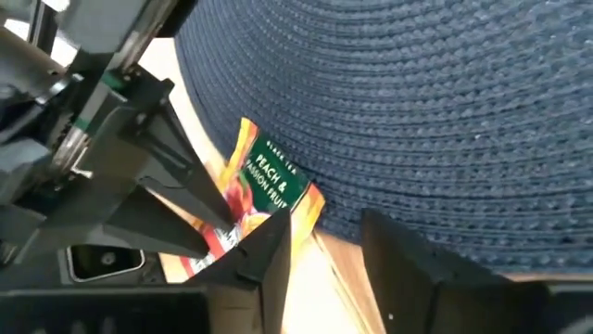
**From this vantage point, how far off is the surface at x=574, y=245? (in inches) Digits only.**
3.0

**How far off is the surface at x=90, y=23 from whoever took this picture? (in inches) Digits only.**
3.7

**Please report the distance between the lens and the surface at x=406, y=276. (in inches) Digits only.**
2.7

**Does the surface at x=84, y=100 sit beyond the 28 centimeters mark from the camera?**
No.

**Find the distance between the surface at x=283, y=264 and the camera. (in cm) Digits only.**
8.3

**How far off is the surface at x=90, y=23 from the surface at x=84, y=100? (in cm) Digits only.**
4.0

